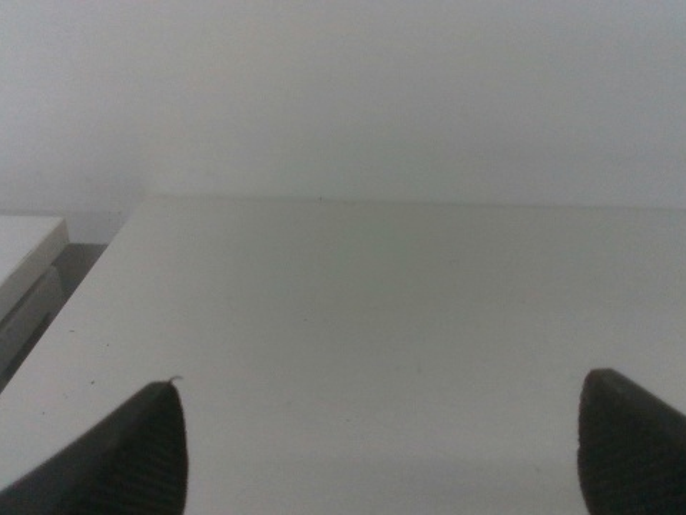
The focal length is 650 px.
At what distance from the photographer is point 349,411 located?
0.381m

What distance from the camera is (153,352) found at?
1.400 feet

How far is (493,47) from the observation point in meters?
0.571

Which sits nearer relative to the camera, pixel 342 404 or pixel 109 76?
pixel 342 404

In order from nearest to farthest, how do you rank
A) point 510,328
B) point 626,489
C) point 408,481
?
1. point 626,489
2. point 408,481
3. point 510,328

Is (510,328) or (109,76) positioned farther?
(109,76)

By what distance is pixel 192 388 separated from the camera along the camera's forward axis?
1.304 ft

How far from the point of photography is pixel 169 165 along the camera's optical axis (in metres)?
0.631

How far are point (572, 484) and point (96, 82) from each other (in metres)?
0.511

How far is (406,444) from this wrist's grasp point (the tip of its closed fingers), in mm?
252

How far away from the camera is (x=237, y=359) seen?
1.383 ft

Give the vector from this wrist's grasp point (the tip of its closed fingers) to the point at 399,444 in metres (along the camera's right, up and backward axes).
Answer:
(0.023, -0.075, -0.240)

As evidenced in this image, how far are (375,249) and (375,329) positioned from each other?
0.384 ft

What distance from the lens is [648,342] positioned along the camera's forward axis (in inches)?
17.29

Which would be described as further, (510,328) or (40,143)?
(40,143)

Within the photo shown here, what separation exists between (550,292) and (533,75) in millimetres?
210

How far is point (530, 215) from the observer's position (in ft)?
2.027

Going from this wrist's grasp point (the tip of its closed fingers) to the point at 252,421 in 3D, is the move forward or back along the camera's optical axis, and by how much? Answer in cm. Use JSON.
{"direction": "forward", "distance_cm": 25.5}

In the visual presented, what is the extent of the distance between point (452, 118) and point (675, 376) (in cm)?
30.4

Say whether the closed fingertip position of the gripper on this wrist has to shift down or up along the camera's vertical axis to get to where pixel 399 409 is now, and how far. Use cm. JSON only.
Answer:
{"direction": "down", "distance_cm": 6.1}

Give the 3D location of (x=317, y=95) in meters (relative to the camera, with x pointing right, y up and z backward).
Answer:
(-0.023, 0.149, -0.594)

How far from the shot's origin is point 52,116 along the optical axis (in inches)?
24.09

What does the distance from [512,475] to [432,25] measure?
38.9cm

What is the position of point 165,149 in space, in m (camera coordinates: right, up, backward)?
(-0.169, 0.103, -0.623)

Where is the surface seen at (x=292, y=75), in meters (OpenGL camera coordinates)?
(-0.046, 0.164, -0.586)

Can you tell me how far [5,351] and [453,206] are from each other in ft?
1.329

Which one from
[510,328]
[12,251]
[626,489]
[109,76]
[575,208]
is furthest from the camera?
[575,208]
